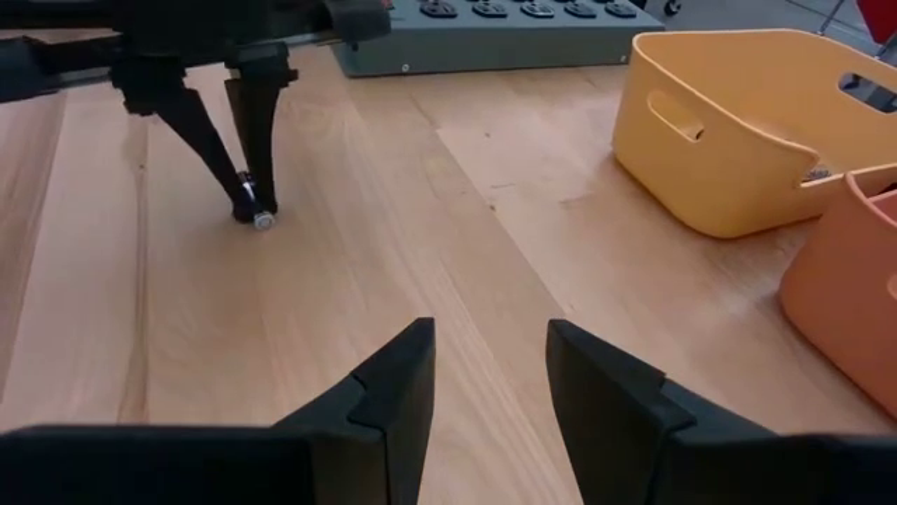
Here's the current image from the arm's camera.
**A hand reaching in from which edge of the photo is more likely to knock the smooth yellow bin located at column 782, row 117, right or left?**
right

**Suppose the photo fades out column by column, beginning on the left. Is the smooth yellow bin located at column 782, row 117 gone before the middle of the picture?**
no

